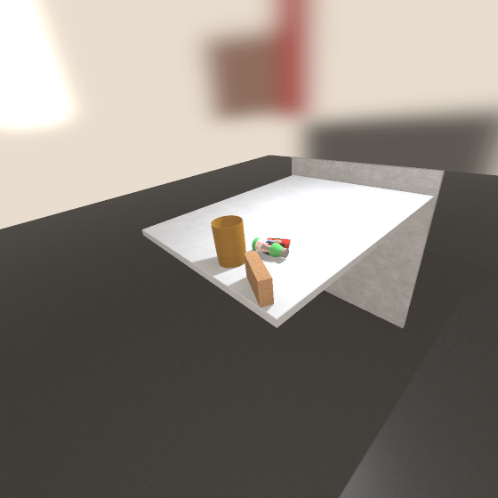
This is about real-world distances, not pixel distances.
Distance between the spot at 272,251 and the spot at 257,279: 226 millimeters
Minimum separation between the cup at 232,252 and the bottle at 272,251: 29 millimeters
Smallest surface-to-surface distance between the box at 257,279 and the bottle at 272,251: 88 millimeters
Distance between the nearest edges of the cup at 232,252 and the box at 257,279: 61 millimeters
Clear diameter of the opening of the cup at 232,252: 92 millimeters
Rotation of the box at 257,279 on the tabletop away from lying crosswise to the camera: 76 degrees
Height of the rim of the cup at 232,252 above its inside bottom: 133 millimeters
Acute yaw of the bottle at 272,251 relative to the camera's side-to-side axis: 40 degrees
